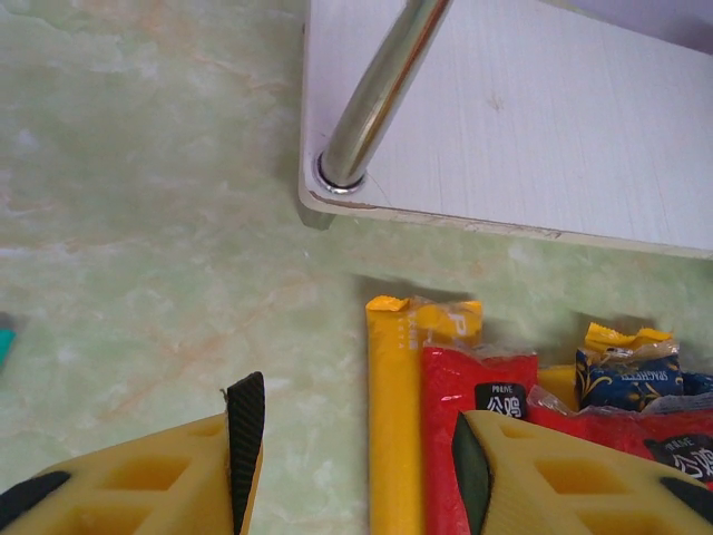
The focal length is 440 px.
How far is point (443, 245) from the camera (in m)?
0.327
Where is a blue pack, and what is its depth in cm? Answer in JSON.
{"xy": [625, 379], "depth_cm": 28.2}
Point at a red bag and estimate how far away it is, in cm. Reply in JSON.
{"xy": [461, 381], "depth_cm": 24.3}
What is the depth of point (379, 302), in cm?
27.4
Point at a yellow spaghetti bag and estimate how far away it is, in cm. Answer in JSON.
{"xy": [402, 323], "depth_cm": 26.9}
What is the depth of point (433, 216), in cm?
25.5
